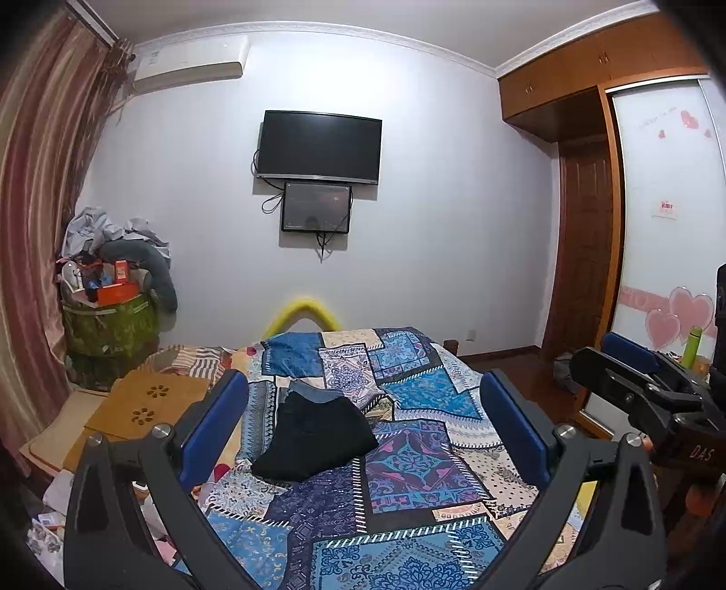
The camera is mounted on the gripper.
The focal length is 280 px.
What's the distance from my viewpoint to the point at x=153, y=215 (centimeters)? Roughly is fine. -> Estimated at 134 cm.
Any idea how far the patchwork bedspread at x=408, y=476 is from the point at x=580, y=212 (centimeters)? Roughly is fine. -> About 246 cm.
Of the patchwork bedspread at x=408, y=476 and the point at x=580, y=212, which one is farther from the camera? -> The point at x=580, y=212 is farther.
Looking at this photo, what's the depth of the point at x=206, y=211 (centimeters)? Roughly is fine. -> Maybe 144 cm.
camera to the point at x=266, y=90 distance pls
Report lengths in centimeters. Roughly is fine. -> The point at x=266, y=90 sits about 135 cm away.
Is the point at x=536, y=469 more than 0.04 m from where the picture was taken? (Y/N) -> Y
